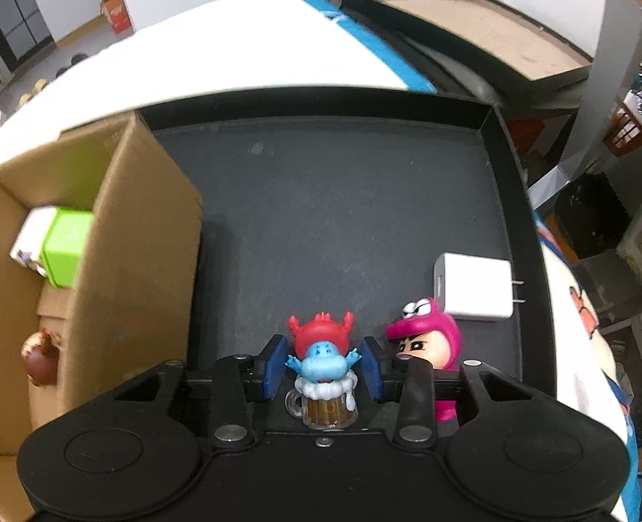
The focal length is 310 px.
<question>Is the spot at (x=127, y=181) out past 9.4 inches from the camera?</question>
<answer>no</answer>
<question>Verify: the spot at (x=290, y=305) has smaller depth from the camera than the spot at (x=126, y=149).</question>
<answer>no</answer>
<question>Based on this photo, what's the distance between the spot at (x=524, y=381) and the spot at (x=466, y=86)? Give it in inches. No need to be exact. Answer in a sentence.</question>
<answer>The Euclidean distance from the spot at (x=524, y=381) to the spot at (x=466, y=86) measures 13 inches.</answer>
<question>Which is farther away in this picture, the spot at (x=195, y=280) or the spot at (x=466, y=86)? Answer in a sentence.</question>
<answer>Out of the spot at (x=195, y=280) and the spot at (x=466, y=86), the one further from the camera is the spot at (x=466, y=86).</answer>
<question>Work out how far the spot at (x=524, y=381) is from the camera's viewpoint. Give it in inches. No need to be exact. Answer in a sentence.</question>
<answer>Measured from the camera, the spot at (x=524, y=381) is 6 inches away.</answer>
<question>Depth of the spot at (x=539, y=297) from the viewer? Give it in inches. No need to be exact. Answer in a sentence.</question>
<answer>In this image, the depth of the spot at (x=539, y=297) is roughly 6 inches.</answer>
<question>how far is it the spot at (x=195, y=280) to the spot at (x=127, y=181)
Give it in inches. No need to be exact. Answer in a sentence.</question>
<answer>distance from the spot at (x=195, y=280) to the spot at (x=127, y=181) is roughly 4 inches</answer>
